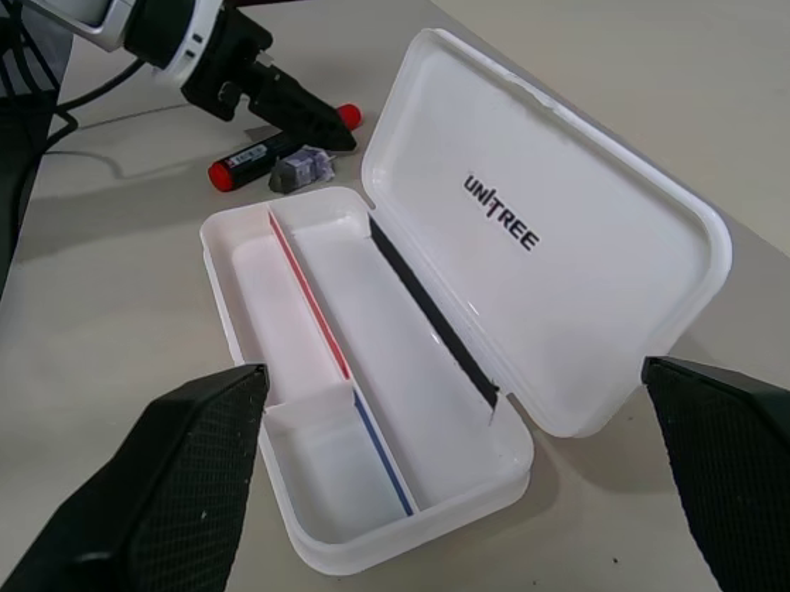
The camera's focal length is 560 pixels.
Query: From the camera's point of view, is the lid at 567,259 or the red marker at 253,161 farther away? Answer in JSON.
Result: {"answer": "red marker"}
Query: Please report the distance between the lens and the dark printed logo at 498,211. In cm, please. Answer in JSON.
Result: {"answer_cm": 22.3}
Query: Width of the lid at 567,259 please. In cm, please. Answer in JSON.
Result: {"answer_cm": 8.9}
